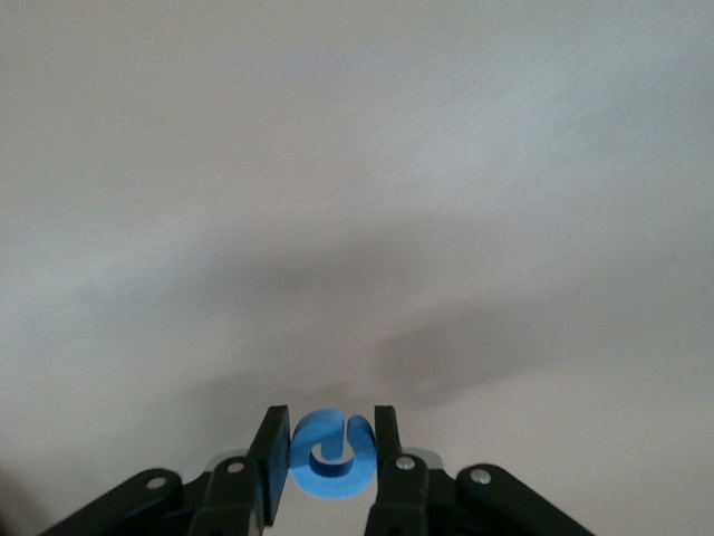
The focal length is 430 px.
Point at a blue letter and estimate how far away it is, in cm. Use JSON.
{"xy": [328, 456], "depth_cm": 15.1}
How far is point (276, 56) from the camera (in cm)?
18.8
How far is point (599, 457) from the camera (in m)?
0.203
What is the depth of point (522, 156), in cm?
18.6
